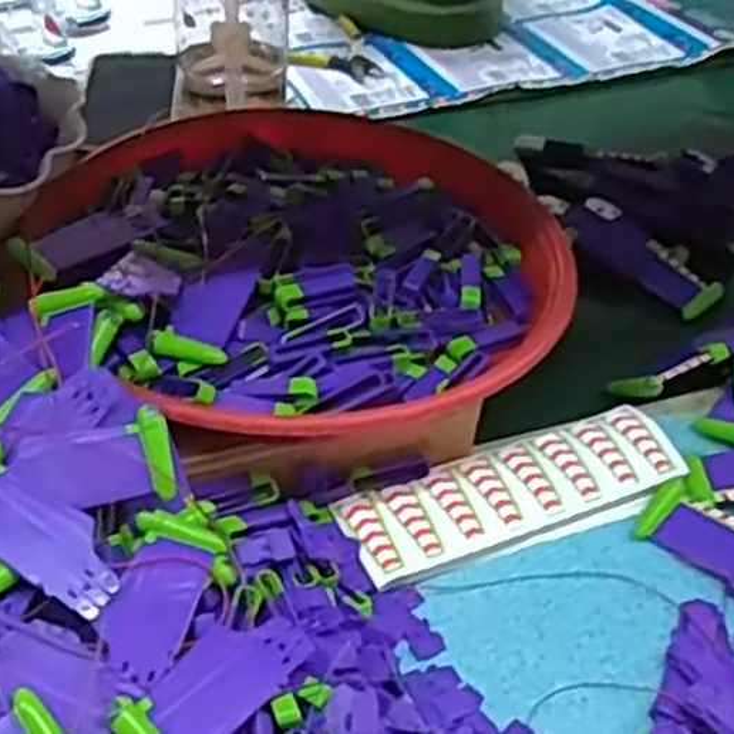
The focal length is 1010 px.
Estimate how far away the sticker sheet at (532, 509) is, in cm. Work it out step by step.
Endpoints: (346, 536), (671, 441)
Actual size: about 18.5 cm
Size in the image = sqrt((671 - 346)^2 + (536 - 441)^2) = 339 px
Depth = focal length * actual size / size in the image = 1010 * 18.5 / 339 = 55.1 cm
